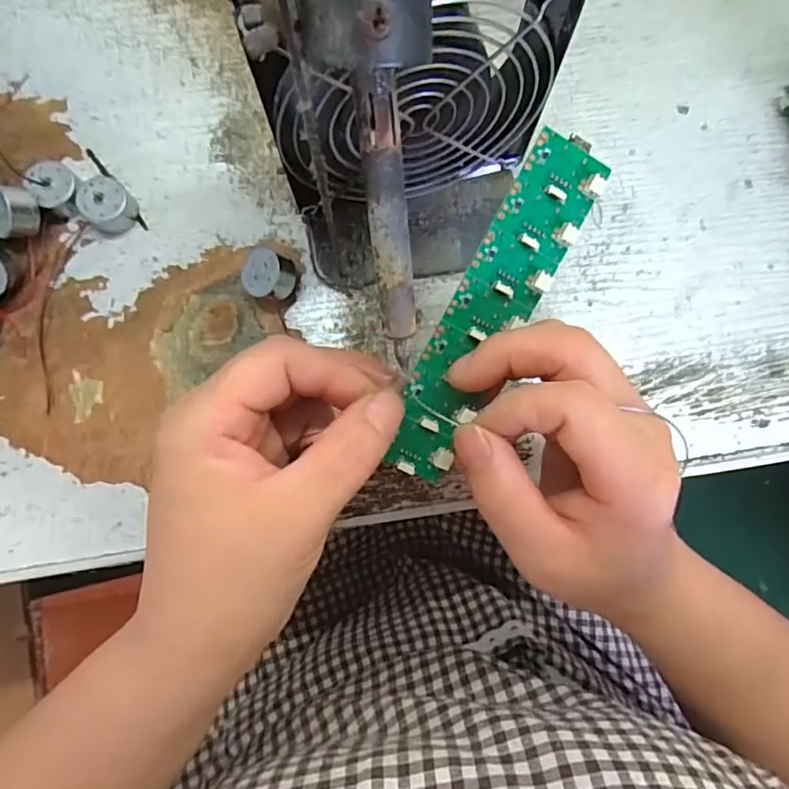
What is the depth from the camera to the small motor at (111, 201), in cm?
26.9
